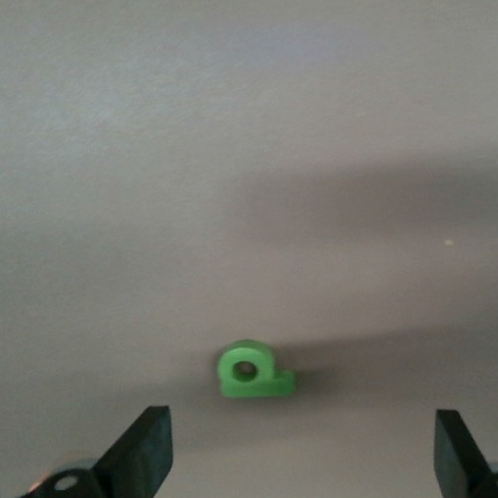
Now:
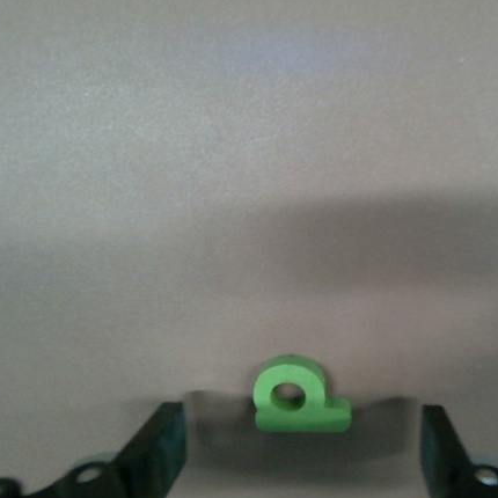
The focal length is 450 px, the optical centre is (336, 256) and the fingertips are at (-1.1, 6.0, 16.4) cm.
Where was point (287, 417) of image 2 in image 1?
[245, 386]
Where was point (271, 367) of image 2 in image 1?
[231, 350]
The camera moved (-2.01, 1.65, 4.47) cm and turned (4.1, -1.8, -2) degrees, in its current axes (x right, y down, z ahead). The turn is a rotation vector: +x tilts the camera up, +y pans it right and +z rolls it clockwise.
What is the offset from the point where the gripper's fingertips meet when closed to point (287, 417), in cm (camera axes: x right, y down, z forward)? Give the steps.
In image 1: (245, 386)
Lens distortion: small
With the camera's turn undone = (245, 386) rotated by (-4.1, 1.8, 2) degrees = (253, 418)
Shift in x = 253 - 287 = -34 px
Pixels from centre = 253 - 336 = -83 px
Depth = (focal length * move right - pixels from centre * move ahead) / shift = (450 * (-2.01) - (-83) * 4.47) / (-34) = (-904.5 - (-371.01)) / (-34) = -533.49 / (-34) = 15.7 cm
Right of the camera = (x - centre x) * depth / focal length = (287 - 336) * 15.7 / 450 = -1.7 cm
Down from the camera = (y - centre y) * depth / focal length = (417 - 256) * 15.7 / 450 = 5.6 cm
Offset = (right, down, depth) - fingertips = (-1.7, 5.6, 15.7) - (-1.1, 6.0, 16.4) = (-0.6, -0.4, -0.7) cm
Would closing now pinch that exact spot? yes
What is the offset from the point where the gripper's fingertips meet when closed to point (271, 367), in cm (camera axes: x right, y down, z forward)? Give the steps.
In image 1: (231, 350)
Lens distortion: small
With the camera's turn undone = (231, 350) rotated by (-4.1, 1.8, 2) degrees = (240, 380)
Shift in x = 240 - 271 = -31 px
Pixels from centre = 240 - 336 = -96 px
Depth = (focal length * move right - pixels from centre * move ahead) / shift = (450 * (-2.01) - (-96) * 4.47) / (-31) = (-904.5 - (-429.12)) / (-31) = -475.38 / (-31) = 15.3 cm
Right of the camera = (x - centre x) * depth / focal length = (271 - 336) * 15.3 / 450 = -2.2 cm
Down from the camera = (y - centre y) * depth / focal length = (367 - 256) * 15.3 / 450 = 3.8 cm
Offset = (right, down, depth) - fingertips = (-2.2, 3.8, 15.3) - (-1.1, 6.0, 16.4) = (-1.1, -2.2, -1.1) cm
Would closing now pinch that exact spot? no
